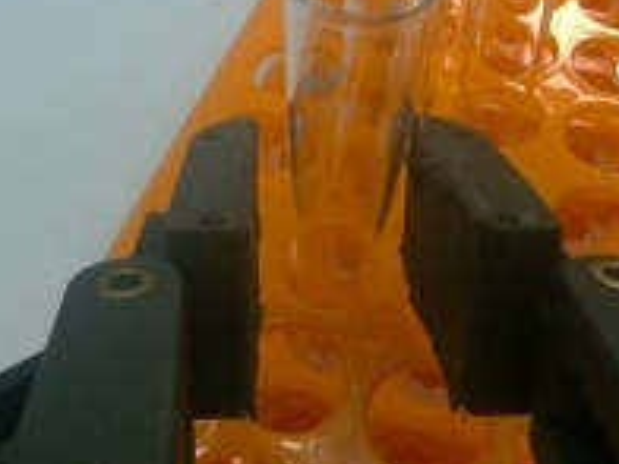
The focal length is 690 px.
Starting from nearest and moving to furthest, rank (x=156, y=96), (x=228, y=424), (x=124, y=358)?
(x=124, y=358), (x=228, y=424), (x=156, y=96)

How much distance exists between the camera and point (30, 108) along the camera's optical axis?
0.705ft

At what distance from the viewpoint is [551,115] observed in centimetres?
14.4

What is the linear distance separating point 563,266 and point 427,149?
23 millimetres

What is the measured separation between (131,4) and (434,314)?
0.20 metres

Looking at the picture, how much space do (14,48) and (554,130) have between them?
183 millimetres

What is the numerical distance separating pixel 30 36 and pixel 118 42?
0.109 feet

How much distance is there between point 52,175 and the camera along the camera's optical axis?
0.20 m

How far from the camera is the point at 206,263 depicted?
75mm

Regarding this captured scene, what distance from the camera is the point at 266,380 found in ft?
0.37

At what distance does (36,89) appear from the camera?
8.65 inches

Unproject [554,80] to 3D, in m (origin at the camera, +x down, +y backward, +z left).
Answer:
(-0.033, -0.149, -0.053)

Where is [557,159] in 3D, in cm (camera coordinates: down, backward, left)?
(-1.4, -13.6, -4.9)

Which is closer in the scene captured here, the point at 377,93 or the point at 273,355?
the point at 377,93

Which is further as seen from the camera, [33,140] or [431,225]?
[33,140]

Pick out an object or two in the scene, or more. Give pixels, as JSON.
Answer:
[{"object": "clear glass test tube", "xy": [352, 89]}]

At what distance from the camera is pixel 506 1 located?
0.16m

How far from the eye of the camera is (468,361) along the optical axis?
0.08 m
